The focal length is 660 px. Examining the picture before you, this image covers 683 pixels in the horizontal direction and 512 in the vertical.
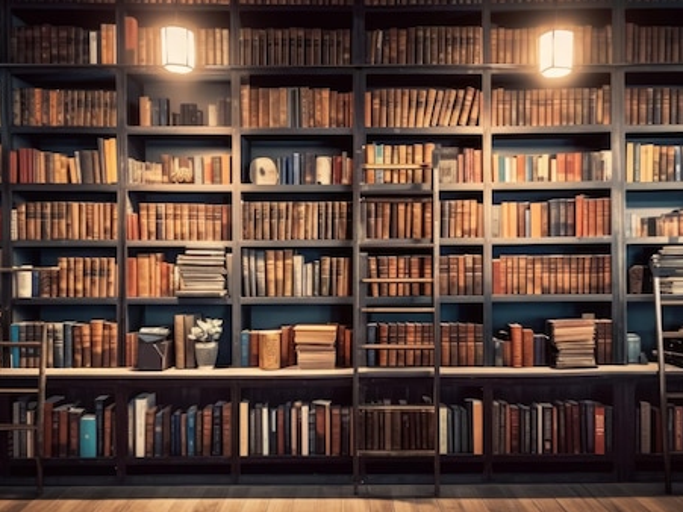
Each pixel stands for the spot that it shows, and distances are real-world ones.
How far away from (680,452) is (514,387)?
3.33ft

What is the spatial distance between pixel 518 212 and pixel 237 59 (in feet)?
6.72

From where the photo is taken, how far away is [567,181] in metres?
4.24

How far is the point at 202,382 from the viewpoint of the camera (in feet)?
13.4

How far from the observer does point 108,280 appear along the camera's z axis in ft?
14.0

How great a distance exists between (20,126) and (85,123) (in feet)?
1.35

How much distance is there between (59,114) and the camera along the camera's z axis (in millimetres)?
4259

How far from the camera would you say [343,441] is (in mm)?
4128

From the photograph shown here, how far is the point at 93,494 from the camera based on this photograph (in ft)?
13.1

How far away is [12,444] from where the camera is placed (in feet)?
13.6

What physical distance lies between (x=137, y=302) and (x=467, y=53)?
2638 mm

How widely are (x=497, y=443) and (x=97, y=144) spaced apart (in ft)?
10.7

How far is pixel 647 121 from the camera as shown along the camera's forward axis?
423 centimetres

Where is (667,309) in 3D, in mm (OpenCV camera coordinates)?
(2278, 376, 4607)

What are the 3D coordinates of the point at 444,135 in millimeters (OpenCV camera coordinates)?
(692, -809, 4448)

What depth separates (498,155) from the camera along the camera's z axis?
4333 millimetres

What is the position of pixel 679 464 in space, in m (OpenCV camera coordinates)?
(2.20, 1.35, 4.28)

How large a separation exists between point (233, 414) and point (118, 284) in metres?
1.11
